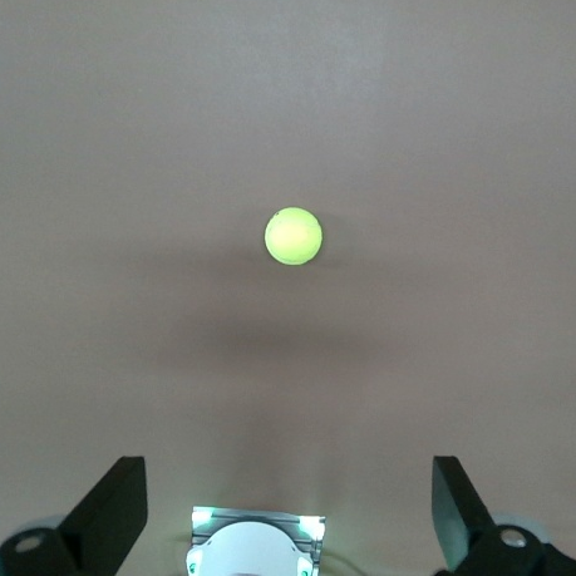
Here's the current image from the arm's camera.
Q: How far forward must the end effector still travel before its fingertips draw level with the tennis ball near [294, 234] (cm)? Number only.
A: 38.8
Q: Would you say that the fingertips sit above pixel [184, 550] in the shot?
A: yes
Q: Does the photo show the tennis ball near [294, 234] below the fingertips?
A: no
